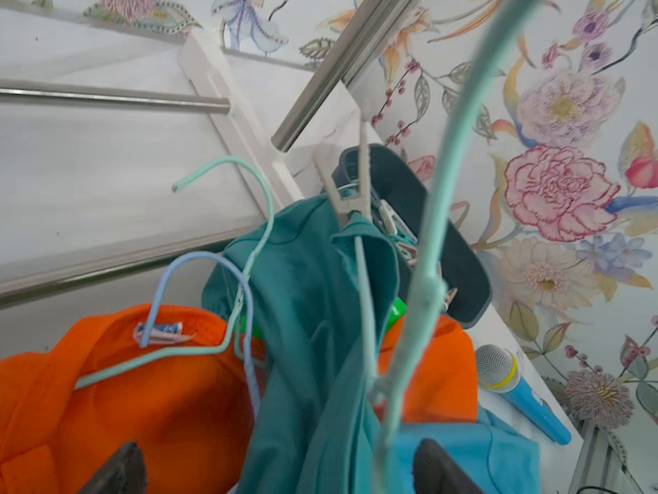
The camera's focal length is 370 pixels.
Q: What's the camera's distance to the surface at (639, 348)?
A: approx. 606 mm
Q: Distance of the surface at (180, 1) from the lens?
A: approx. 494 mm
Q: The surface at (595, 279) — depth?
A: approx. 625 mm
